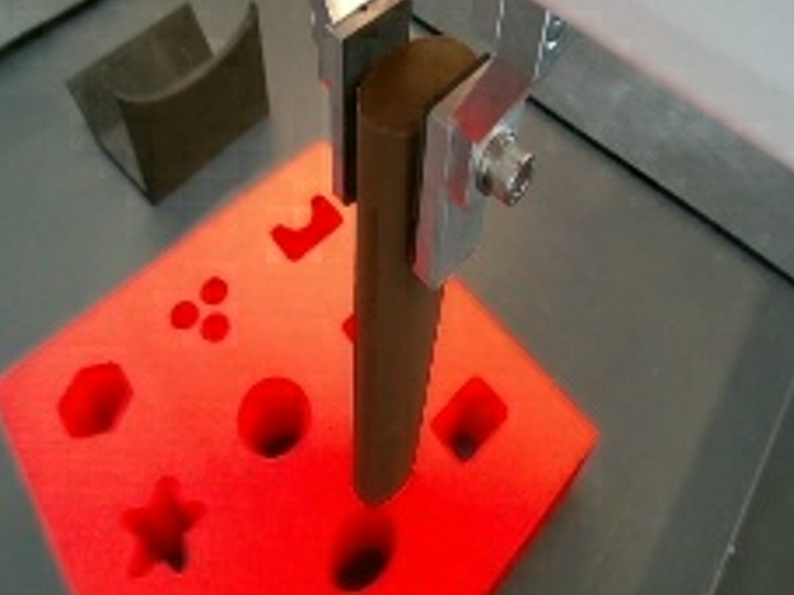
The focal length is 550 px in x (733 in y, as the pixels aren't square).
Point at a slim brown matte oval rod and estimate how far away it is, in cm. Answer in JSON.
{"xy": [397, 316], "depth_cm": 15.6}
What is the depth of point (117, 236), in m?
0.407
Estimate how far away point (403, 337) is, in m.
0.163
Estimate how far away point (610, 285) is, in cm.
38.7
